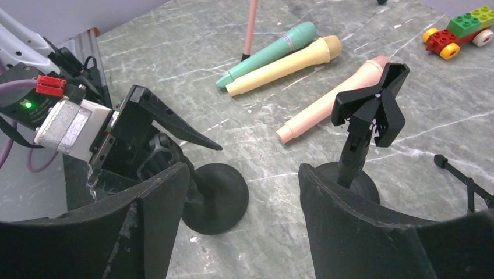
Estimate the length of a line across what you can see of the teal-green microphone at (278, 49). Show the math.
True span ≈ 22.8 cm
Opposite edges: (221, 88), (314, 26)
Span in pixels = √((314 − 221)² + (88 − 26)²) = 112 px
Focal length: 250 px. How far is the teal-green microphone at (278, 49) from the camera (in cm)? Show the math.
Distance from the camera = focal length × true span ÷ span in pixels = 250 × 22.8 ÷ 112 = 50.9 cm
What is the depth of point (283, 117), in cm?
46.3
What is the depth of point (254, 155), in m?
0.436
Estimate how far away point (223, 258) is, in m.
0.361
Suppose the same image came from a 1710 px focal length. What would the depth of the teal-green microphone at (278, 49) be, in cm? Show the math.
Distance from the camera = focal length × true span ÷ span in pixels = 1710 × 22.8 ÷ 112 = 348.1 cm
